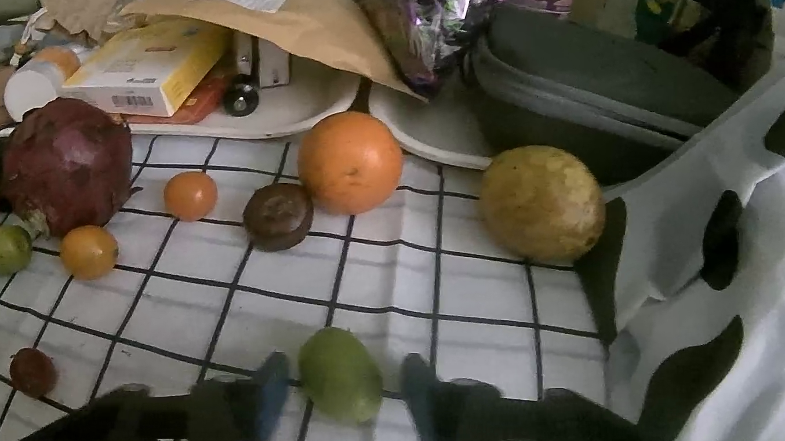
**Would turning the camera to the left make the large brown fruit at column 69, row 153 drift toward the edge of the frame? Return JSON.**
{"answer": "no"}

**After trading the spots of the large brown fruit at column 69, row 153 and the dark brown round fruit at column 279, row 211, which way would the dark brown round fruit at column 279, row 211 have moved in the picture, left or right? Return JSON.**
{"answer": "left"}

